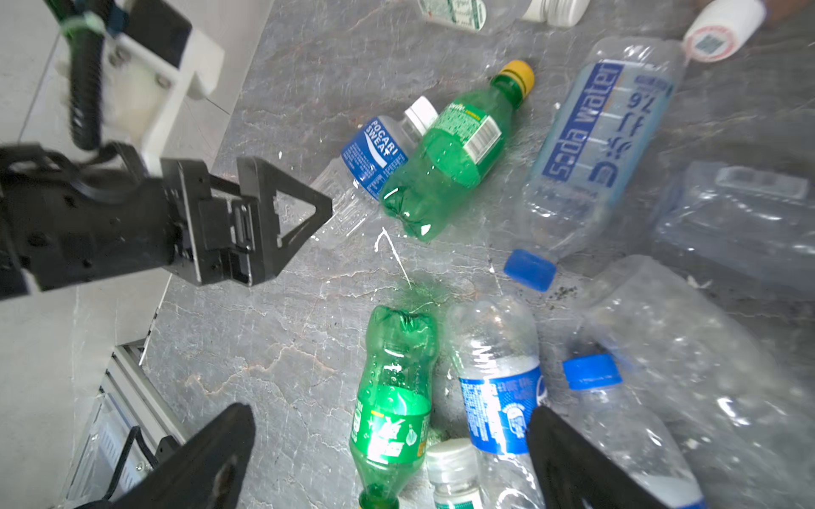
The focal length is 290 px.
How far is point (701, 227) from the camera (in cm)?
16.1
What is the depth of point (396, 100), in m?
0.323
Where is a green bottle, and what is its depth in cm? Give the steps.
Position in the image: (428, 188)
Opposite edges: (402, 221), (526, 64)
Apparent span = √((526 − 402)² + (221 − 64)²) = 200 px
True span ≈ 16.3 cm
Depth = focal length × true span ÷ apparent span = 290 × 16.3 ÷ 200 = 23.6 cm
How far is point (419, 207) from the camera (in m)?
0.219
